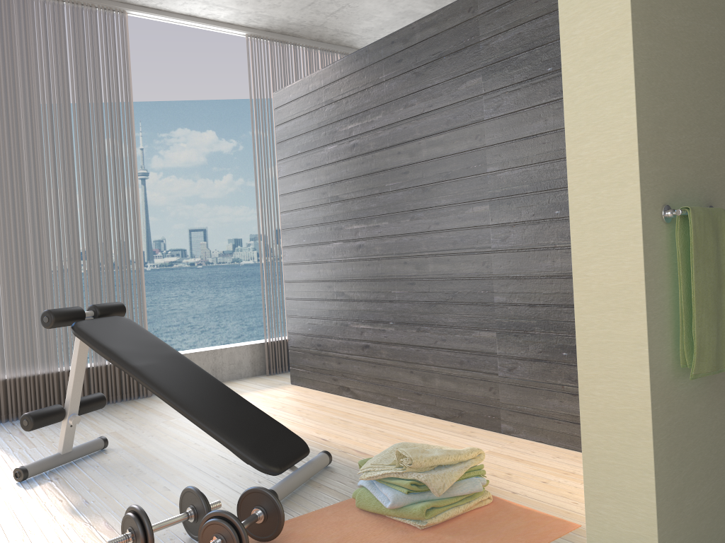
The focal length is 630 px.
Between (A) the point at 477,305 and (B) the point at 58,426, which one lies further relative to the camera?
(B) the point at 58,426

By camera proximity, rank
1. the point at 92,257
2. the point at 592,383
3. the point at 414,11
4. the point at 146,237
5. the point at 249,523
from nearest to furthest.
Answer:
the point at 592,383 → the point at 249,523 → the point at 92,257 → the point at 414,11 → the point at 146,237

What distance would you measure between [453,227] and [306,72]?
2722 mm

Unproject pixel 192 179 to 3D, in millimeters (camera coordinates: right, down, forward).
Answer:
(-8898, -4848, 32946)

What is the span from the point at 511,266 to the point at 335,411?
1.42m

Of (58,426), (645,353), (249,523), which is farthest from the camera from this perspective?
(58,426)

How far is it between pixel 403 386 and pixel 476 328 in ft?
2.26

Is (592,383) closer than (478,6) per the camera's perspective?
Yes

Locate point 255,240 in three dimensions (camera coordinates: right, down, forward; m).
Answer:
(-5.67, -1.64, 33.39)

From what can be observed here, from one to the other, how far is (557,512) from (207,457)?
161 cm

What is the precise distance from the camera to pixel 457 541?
75.6 inches

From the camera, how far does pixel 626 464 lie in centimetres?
158

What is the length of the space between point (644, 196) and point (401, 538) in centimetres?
125

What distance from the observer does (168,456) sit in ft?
9.83

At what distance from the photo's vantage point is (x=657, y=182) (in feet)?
5.11

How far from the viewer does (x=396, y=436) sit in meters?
3.10

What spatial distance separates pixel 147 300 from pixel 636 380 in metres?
33.4

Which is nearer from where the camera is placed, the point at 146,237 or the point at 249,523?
the point at 249,523

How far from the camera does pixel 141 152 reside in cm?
3259

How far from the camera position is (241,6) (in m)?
4.54

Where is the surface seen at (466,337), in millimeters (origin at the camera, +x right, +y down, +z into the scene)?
(528, 337, 3195)

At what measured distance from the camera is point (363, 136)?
12.4 feet

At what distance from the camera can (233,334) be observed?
109 ft
